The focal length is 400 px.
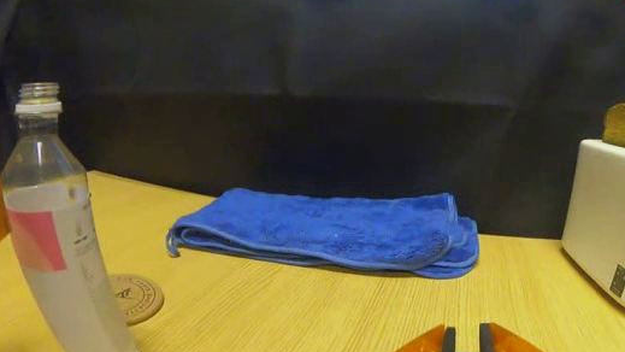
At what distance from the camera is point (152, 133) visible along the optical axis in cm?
67.5

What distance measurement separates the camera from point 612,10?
35.3 centimetres

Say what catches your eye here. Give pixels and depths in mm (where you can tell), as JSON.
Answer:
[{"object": "coaster", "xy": [134, 298]}, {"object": "bottle", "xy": [64, 250]}, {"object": "folded blue towel", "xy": [329, 233], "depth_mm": 430}, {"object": "wooden table", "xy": [270, 345], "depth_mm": 267}]

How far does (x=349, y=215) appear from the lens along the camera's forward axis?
48.0cm

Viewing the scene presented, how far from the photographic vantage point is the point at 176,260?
1.350 feet

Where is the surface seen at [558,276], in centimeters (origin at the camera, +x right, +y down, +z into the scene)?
(25.4, 13.0, 34.0)

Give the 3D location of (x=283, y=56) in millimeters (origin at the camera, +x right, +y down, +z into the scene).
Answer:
(-50, -186, 522)

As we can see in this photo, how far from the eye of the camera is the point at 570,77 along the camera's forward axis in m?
0.396

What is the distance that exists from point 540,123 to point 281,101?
356mm

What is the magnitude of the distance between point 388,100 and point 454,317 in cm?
31.5

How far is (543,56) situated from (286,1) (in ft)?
1.205

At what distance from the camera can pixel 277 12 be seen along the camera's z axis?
1.677 feet

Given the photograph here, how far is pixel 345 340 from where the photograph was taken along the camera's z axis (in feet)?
0.889

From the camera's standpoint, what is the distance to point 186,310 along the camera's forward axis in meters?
0.311

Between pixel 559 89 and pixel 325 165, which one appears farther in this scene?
pixel 325 165

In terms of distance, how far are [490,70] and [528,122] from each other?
0.300ft

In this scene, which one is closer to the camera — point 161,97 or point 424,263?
point 424,263

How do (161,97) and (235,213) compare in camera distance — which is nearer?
(235,213)
